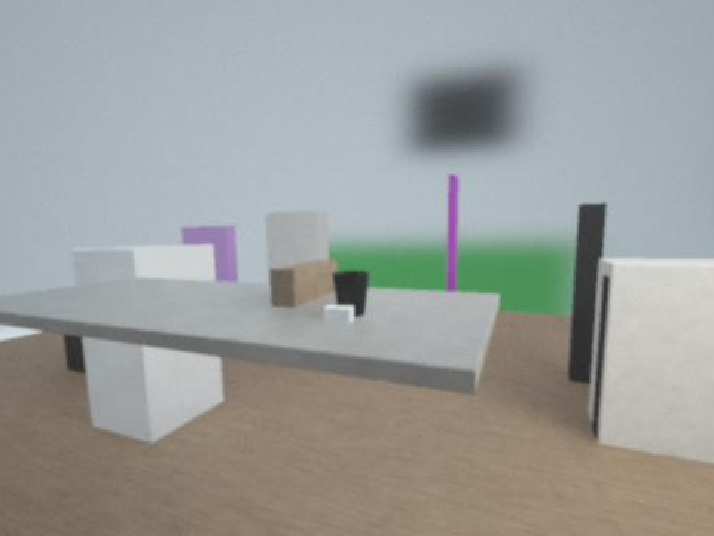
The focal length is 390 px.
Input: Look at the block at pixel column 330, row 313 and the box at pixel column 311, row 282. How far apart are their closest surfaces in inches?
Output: 5.2
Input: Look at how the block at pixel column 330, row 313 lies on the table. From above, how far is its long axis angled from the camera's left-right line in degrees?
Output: 15
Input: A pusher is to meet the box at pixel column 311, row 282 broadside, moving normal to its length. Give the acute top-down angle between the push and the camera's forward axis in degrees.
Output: 72
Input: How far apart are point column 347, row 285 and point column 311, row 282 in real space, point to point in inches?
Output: 8.2
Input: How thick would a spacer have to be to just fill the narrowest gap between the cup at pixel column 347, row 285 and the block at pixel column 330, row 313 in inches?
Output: 0.5
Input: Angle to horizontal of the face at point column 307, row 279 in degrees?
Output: 90
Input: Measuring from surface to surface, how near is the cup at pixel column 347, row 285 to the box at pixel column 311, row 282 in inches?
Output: 4.1
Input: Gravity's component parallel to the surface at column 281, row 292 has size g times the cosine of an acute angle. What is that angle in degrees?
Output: 0
